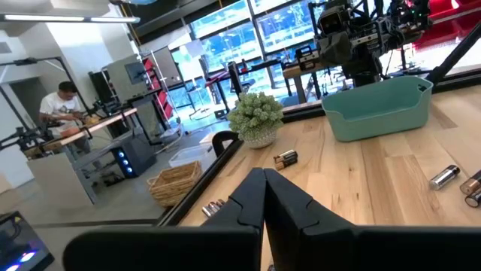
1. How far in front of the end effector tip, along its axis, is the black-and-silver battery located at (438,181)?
187mm.
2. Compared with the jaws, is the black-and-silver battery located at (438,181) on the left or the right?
Right.
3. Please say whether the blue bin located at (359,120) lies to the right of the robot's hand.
Yes.
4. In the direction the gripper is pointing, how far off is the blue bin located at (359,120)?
379mm.
